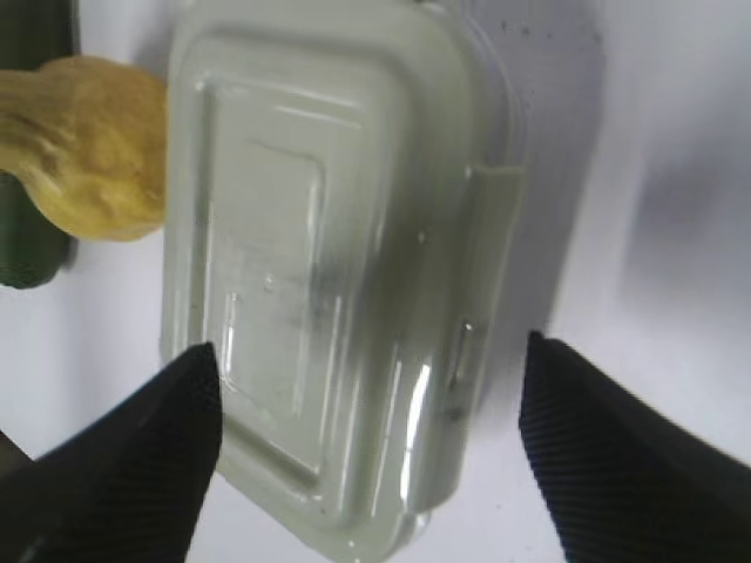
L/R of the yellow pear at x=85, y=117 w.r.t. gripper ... Left.
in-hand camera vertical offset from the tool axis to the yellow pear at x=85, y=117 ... Up 3.4 centimeters.
